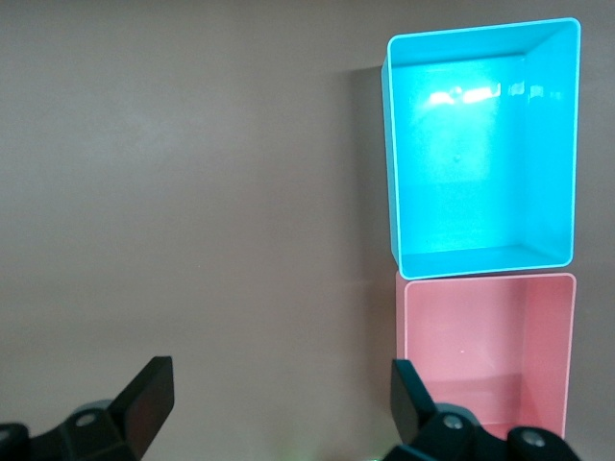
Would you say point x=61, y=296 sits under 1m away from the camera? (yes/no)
Yes
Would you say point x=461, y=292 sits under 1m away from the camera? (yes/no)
Yes
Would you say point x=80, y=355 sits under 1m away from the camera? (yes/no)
Yes
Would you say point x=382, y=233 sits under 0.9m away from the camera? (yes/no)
Yes
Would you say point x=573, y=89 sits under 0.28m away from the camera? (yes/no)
No
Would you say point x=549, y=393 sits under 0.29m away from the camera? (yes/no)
No
